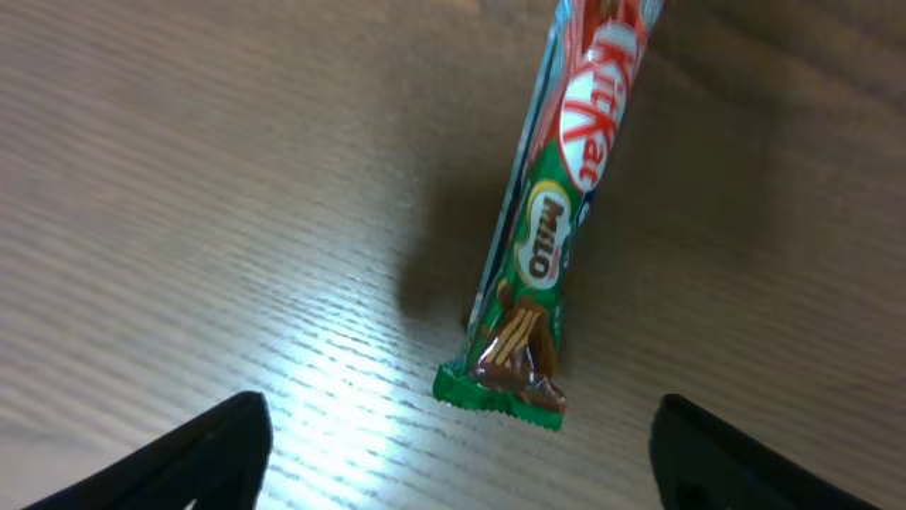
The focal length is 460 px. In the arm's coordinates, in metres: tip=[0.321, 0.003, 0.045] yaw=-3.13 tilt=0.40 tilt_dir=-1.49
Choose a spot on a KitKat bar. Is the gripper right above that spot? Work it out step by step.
KitKat bar: at (499, 376)
Where the gripper would land: (456, 370)
Gap right in the image ≈ 0.012 m
Gap up in the image ≈ -0.001 m
Image right, in the arm's axes = (cos(yaw), sin(yaw)) = (cos(-3.13), sin(-3.13)) = (-1.000, -0.012)
Image up, in the arm's axes = (-sin(yaw), cos(yaw)) = (0.012, -1.000)
Move = gap right · image right + gap up · image up = 0.012 · (-1.000, -0.012) + (-0.001) · (0.012, -1.000) = (-0.012, 0.001) m
Goal = tip + move = (0.321, 0.003) + (-0.012, 0.001) = (0.309, 0.004) m
Distance to move = √((-0.012)² + 0.001²) = 0.012 m
Lined up (within 0.02 m)? 0.012 < 0.02, so yes
